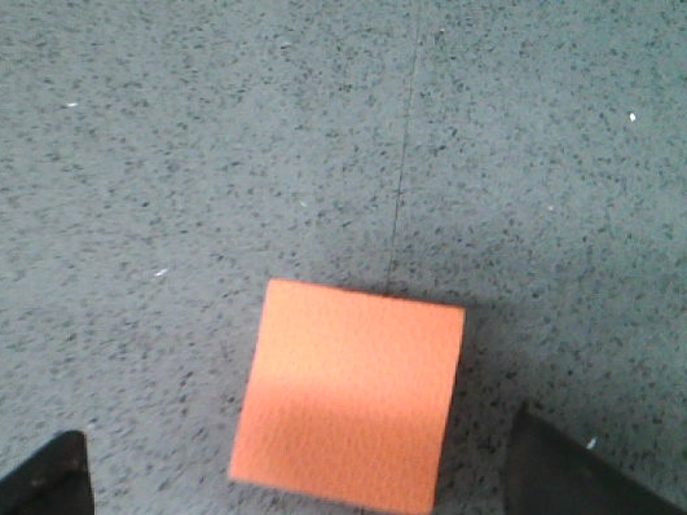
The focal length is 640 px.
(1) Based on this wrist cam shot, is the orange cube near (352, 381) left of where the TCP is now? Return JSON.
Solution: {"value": false}
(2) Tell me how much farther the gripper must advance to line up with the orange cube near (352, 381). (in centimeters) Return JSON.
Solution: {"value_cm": 7.0}
